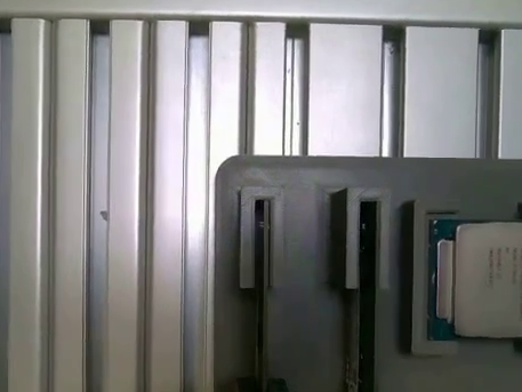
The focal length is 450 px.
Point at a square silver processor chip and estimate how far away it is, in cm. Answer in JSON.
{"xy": [505, 272], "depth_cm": 16.1}
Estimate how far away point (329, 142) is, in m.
0.182
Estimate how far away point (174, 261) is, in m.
0.184
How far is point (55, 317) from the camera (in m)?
0.184
